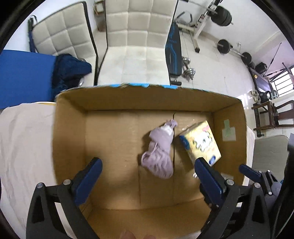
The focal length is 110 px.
distance camera the yellow tissue pack at (201,142) 19.8 cm
How much further away from here is the surface at (188,119) than the open cardboard box at (70,132)? 10.3 cm
From the camera's point of view, how much farther is the surface at (149,56) than the crumpled lilac cloth at (161,147)? 42.2 cm
how about the surface at (183,196), is it farther than 40 cm from the camera
(yes/no) no
i need the depth for the surface at (97,131) 22.3 cm
Judging from the image, how far is the surface at (149,56) from the yellow tissue pack at (201,142)? 63.7 cm
Tell me the distance from the viewpoint to the surface at (71,118). 16.0 cm
